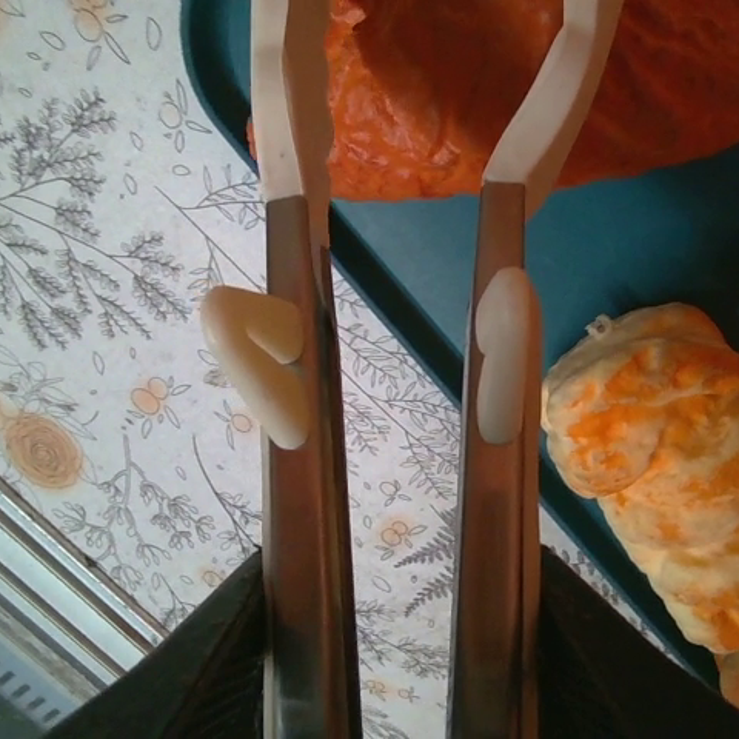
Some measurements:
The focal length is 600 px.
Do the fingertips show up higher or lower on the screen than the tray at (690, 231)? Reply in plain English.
The fingertips are lower in the image.

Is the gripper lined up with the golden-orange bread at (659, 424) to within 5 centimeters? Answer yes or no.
no

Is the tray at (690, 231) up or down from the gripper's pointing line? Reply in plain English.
In the gripper frame, pointing straight at the tray at (690, 231) requires the gripper to move up.

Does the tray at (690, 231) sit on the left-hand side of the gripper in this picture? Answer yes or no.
no

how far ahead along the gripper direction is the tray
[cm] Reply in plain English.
The axial distance from the jaws to the tray is 10.8 centimeters.

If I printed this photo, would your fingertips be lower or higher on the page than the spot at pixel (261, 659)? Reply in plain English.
The fingertips are higher in the photo.

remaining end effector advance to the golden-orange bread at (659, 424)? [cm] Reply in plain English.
The along-axis distance from the fingertips to the golden-orange bread at (659, 424) works out to 6.8 centimeters.

